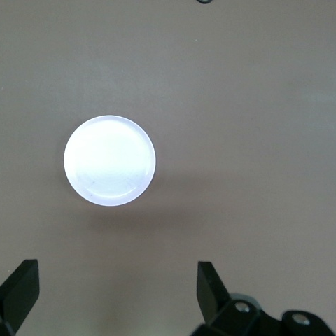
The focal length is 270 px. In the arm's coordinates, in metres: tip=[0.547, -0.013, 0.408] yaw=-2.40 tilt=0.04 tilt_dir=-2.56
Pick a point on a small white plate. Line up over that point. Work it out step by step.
Small white plate: pixel (109, 160)
Spot straight below the gripper: (123, 173)
Offset right in the picture ≈ -0.028 m
Offset up in the picture ≈ 0.030 m
Picture right, in the arm's axes = (cos(yaw), sin(yaw)) = (cos(-2.40), sin(-2.40)) = (-0.737, -0.675)
Picture up, in the arm's axes = (-sin(yaw), cos(yaw)) = (0.675, -0.737)
Move = offset right · picture right + offset up · picture up = -0.028 · (-0.737, -0.675) + 0.030 · (0.675, -0.737) = (0.041, -0.003) m
Goal = tip + move = (0.547, -0.013) + (0.041, -0.003) = (0.588, -0.016) m
Length of the move = √(0.041² + (-0.003)²) = 0.041 m
Lined up to begin with (within 0.02 m)? 0.041 ≥ 0.02, so no
